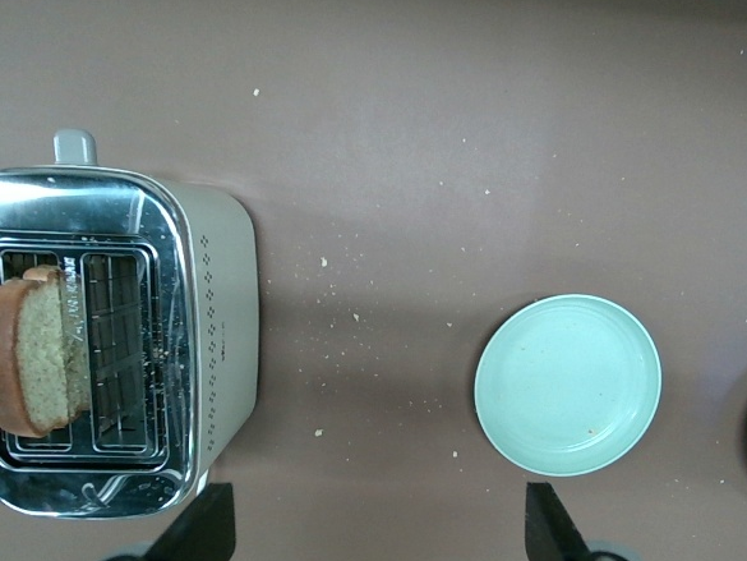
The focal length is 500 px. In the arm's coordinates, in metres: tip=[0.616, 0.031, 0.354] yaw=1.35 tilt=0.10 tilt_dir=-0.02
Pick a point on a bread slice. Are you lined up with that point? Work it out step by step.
Bread slice: pixel (44, 396)
Where the gripper would land: (396, 303)
Offset right in the image: about -0.220 m
Offset up in the image: about -0.018 m
Image right, in the arm's axes = (cos(yaw), sin(yaw)) = (cos(1.35), sin(1.35)) = (0.219, 0.976)
Image up, in the arm's axes = (-sin(yaw), cos(yaw)) = (-0.976, 0.219)
Move = offset right * image right + offset up * image up = -0.220 * (0.219, 0.976) + (-0.018) * (-0.976, 0.219) = (-0.031, -0.219) m
New position = tip + move = (0.616, 0.031) + (-0.031, -0.219) = (0.585, -0.188) m
Distance to move = sqrt((-0.031)^2 + (-0.219)^2) = 0.221 m
Lined up (within 0.02 m)? 0.221 >= 0.02, so no
